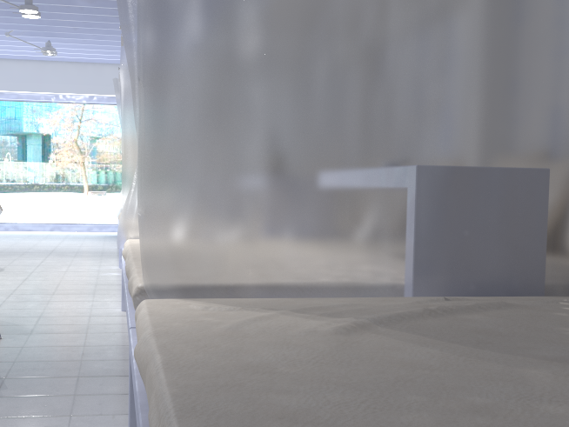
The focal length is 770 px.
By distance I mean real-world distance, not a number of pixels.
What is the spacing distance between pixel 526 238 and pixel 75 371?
1.61 meters

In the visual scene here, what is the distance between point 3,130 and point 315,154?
1150 cm

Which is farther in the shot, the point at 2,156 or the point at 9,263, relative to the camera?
the point at 2,156

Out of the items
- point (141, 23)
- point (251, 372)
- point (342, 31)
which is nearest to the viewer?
point (251, 372)

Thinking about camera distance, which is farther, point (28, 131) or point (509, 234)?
point (28, 131)

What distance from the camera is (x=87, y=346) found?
319cm

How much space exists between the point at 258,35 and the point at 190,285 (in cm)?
69

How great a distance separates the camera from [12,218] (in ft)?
41.3

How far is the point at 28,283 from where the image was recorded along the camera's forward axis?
517cm

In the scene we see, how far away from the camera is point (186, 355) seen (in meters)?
1.24

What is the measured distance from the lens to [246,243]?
6.80 ft

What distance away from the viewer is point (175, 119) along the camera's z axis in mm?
2041

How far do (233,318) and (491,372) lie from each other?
58cm

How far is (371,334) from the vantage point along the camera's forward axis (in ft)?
4.68

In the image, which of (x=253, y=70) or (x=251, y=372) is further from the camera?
(x=253, y=70)

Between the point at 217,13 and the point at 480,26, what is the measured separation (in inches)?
29.0

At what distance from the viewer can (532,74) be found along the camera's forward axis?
7.39ft

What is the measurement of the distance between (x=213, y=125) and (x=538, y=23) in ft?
3.19

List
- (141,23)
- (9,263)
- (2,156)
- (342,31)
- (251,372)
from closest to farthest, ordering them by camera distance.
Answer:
(251,372), (141,23), (342,31), (9,263), (2,156)

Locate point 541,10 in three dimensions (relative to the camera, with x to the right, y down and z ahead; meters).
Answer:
(0.72, -0.57, 2.24)

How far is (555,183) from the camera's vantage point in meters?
2.29

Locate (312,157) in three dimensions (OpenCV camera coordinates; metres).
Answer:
(0.08, -0.15, 2.09)

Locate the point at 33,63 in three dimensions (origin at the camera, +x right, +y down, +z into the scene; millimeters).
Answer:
(-3574, -2130, 10897)
